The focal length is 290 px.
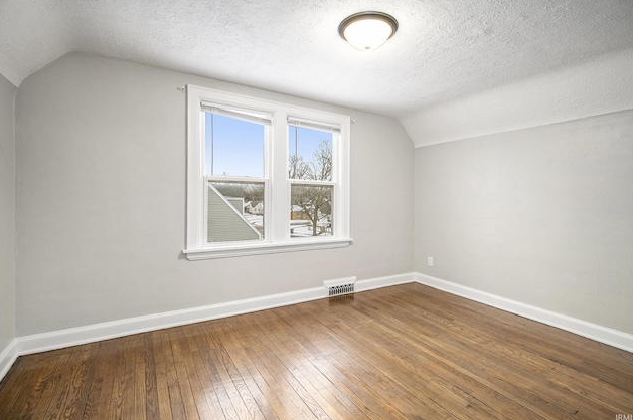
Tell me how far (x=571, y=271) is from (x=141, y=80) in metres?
4.51

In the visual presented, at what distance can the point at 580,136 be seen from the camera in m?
2.86

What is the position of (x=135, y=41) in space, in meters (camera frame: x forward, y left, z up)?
(2.30, 1.42, 1.32)

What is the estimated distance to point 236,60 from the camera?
2.61 meters

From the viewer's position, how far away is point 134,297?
8.78 feet

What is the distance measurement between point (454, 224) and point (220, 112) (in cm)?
328

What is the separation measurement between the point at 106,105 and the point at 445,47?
113 inches

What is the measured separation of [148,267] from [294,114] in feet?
7.39

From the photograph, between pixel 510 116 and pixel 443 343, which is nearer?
pixel 443 343

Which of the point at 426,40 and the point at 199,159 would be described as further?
the point at 199,159

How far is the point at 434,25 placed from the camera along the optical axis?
2025 mm

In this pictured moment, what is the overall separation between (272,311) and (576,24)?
3.48m

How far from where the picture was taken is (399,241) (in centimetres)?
439

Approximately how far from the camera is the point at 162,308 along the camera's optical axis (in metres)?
2.80

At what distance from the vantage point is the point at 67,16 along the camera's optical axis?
1966 mm

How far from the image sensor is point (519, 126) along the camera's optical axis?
330 centimetres

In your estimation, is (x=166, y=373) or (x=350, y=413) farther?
(x=166, y=373)

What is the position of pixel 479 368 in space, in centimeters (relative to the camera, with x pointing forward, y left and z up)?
(218, -122, -118)

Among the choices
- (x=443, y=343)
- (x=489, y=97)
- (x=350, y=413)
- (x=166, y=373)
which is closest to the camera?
(x=350, y=413)

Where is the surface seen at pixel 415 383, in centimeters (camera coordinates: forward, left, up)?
(200, -67, -118)

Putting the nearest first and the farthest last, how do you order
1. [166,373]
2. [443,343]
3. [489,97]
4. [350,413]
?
1. [350,413]
2. [166,373]
3. [443,343]
4. [489,97]

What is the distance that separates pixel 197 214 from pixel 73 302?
3.97ft

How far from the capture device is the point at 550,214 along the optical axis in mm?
3057
